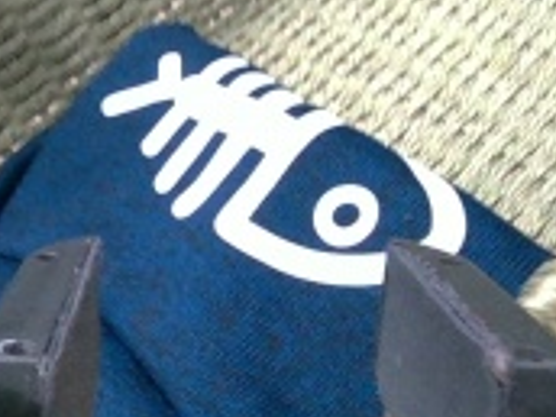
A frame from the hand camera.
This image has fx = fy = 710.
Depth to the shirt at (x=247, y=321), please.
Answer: About 21.5 centimetres.
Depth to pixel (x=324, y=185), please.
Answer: About 23.5 centimetres.
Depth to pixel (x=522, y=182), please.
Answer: About 28.2 centimetres.
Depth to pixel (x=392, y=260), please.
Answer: About 10.1 centimetres.
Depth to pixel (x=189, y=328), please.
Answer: About 21.5 centimetres.
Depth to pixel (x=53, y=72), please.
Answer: About 32.6 centimetres.
